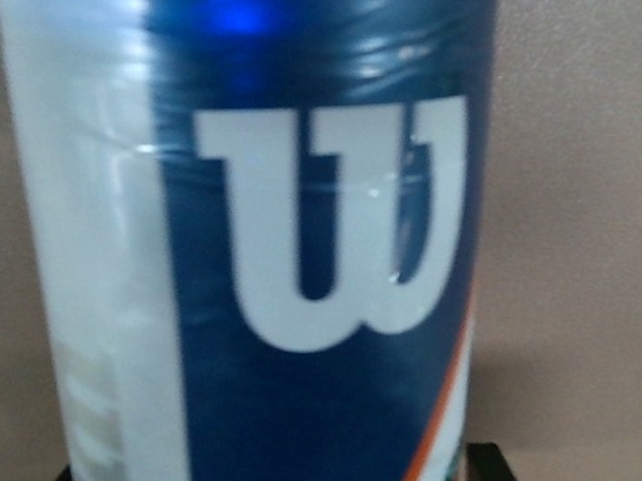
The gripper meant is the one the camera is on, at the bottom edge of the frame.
Give the two-axis move, ignoring depth, that centers the gripper on the tennis can seen at (x=297, y=245).
A) 0.5 cm right, then 6.6 cm up B) 0.5 cm right, then 6.6 cm down
A
